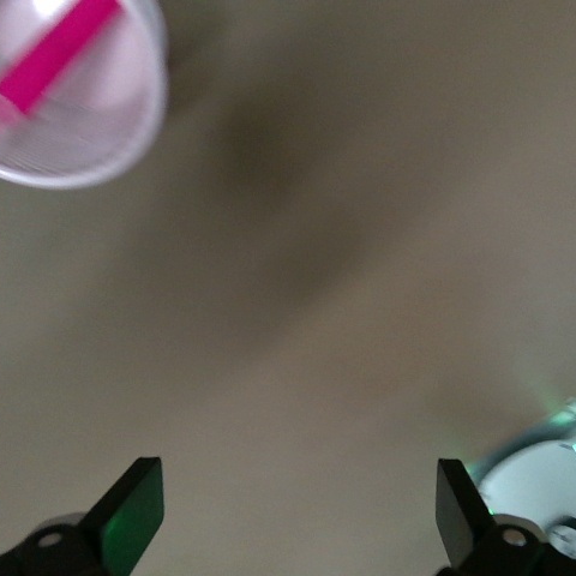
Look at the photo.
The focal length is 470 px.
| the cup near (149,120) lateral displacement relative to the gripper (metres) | 0.06 to the left |
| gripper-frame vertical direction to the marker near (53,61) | up |
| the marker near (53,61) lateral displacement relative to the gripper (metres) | 0.10 to the left |
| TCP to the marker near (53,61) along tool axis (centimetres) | 4 |
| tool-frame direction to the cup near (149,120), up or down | up |
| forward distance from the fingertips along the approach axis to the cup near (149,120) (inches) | 1 |
